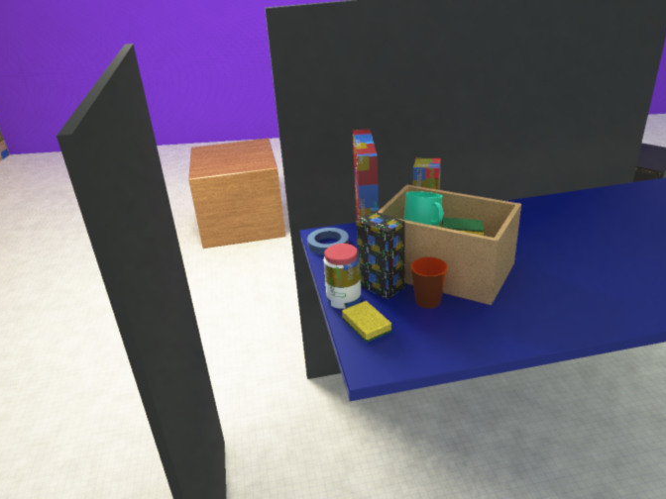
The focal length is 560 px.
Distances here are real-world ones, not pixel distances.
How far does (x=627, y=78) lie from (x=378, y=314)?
52.80 inches

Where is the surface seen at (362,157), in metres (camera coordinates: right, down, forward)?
(0.072, -0.225, 1.369)

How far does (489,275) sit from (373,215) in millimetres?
298

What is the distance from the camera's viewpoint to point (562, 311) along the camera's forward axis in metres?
1.254

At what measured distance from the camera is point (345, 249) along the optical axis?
4.201 feet

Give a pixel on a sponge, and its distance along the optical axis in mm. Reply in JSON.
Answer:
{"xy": [367, 321], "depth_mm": 1224}

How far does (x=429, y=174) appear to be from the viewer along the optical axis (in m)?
1.470

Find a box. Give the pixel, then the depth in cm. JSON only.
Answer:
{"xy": [382, 253], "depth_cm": 128.1}

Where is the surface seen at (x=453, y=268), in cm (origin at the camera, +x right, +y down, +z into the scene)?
(28.0, 4.5, 129.6)

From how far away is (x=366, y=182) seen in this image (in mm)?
1403

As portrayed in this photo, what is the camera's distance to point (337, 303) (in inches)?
51.15

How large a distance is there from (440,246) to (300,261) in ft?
2.685

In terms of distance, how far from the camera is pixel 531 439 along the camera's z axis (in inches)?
77.53

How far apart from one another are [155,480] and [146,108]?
1.268 m

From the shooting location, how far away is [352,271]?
126.0 cm

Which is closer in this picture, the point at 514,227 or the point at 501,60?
the point at 514,227

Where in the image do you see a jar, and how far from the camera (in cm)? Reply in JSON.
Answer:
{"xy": [342, 275], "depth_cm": 125.7}

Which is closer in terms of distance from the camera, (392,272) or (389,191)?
(392,272)

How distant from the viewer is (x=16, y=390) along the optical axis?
2348mm

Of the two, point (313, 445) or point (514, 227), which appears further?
point (313, 445)
